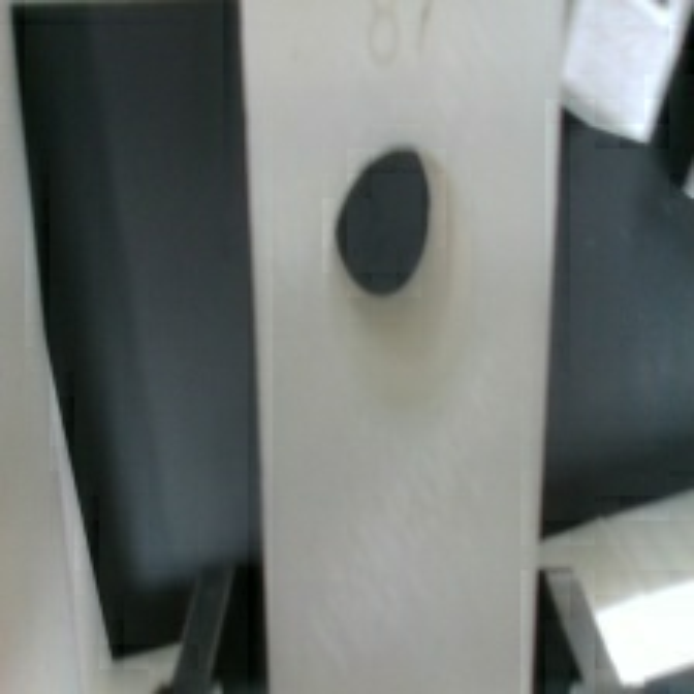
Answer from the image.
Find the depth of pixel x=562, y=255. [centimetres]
around 17.3 centimetres
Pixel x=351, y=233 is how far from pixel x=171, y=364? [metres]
around 0.070 metres
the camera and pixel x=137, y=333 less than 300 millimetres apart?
yes
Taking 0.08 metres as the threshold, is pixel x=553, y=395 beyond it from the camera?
yes
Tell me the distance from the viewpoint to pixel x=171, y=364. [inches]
around 7.0 inches
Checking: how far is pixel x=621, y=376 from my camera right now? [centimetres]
around 18.1 centimetres
